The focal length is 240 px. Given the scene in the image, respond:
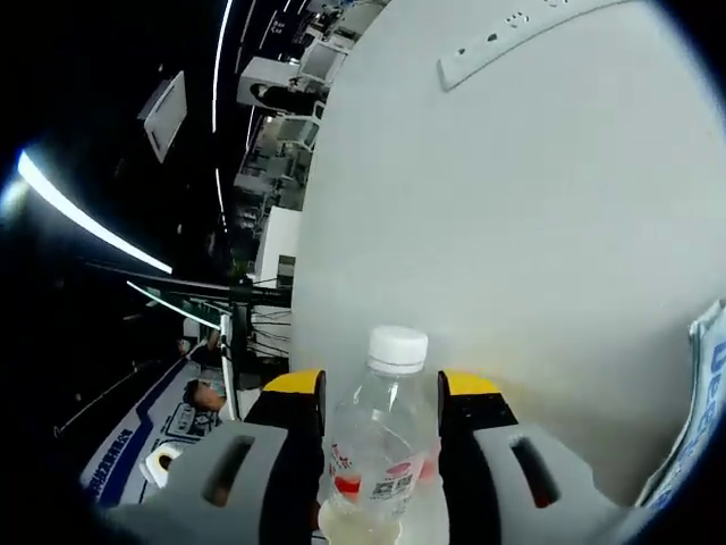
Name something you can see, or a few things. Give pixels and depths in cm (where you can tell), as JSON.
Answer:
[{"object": "power strip", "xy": [520, 31]}, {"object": "bottle", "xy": [383, 437], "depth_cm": 9.7}, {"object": "cup", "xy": [361, 523]}]

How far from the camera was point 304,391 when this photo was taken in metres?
0.08

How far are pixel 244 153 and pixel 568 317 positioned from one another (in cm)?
536.1

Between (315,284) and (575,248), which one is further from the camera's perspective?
(315,284)

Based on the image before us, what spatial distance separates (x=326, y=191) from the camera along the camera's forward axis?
39.5 cm

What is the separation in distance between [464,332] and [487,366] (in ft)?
0.08

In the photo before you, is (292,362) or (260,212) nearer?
(292,362)

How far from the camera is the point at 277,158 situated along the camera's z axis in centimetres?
424.7

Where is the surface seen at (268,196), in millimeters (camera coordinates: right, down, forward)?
(-2227, -1382, 4428)

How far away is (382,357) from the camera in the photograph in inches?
4.36

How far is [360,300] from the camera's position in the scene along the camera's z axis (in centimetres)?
23.1

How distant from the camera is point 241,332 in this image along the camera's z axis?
46.2 cm

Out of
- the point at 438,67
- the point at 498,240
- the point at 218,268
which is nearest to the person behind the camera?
the point at 498,240

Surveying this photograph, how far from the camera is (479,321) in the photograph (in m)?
0.11

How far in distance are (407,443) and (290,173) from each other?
15.328 feet

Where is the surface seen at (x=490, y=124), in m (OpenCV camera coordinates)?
(0.070, -0.086, 0.117)

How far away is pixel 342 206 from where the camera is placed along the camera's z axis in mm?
312

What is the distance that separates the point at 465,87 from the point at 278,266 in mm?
1785
